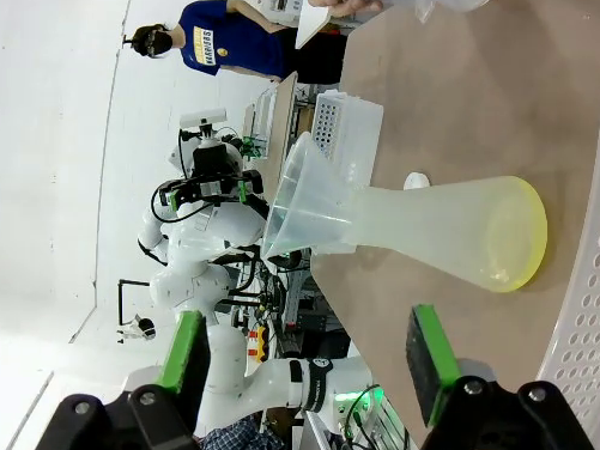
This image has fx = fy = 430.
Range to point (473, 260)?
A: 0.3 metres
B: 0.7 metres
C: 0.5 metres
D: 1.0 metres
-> A
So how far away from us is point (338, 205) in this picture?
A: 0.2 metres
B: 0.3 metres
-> B
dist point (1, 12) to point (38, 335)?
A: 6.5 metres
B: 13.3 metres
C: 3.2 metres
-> C
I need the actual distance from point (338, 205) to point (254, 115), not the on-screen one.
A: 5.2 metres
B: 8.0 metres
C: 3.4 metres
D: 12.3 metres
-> C
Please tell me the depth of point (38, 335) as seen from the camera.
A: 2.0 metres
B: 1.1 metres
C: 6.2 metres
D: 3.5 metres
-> D
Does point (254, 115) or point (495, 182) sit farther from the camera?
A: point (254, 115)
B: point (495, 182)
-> A
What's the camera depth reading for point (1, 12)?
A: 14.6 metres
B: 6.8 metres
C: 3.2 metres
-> C
